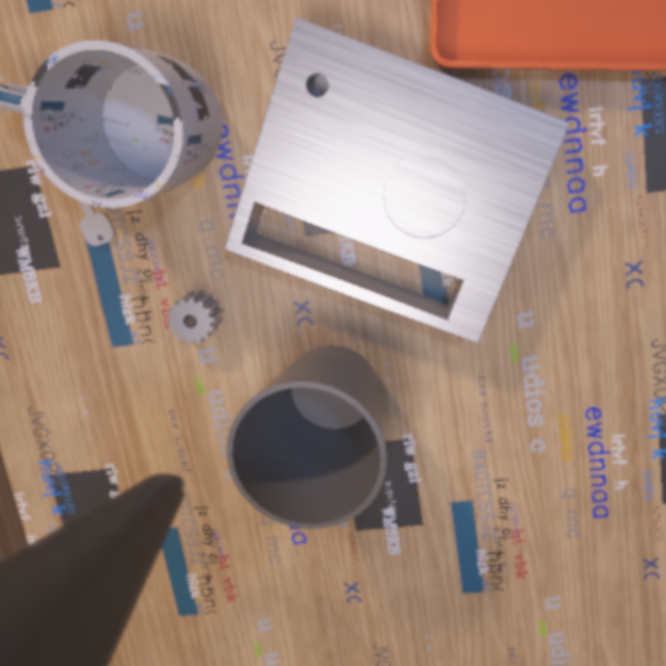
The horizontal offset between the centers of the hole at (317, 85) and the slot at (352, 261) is 9.5 cm.
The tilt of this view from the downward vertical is 19 degrees.
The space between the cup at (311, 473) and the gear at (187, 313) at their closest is 4.9 cm.
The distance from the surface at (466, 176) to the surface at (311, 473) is 18.8 cm.
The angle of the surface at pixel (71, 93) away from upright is 2 degrees.
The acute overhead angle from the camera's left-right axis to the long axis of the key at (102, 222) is 69 degrees.
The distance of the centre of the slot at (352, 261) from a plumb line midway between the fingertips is 5.8 cm.
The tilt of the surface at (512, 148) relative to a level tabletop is 0 degrees.
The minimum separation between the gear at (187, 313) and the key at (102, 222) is 5.4 cm.
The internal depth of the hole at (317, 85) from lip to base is 2.5 cm.
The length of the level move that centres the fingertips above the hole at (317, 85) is 10.2 cm.
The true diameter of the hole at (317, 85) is 1.2 cm.
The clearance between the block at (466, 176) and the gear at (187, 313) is 4.0 cm.
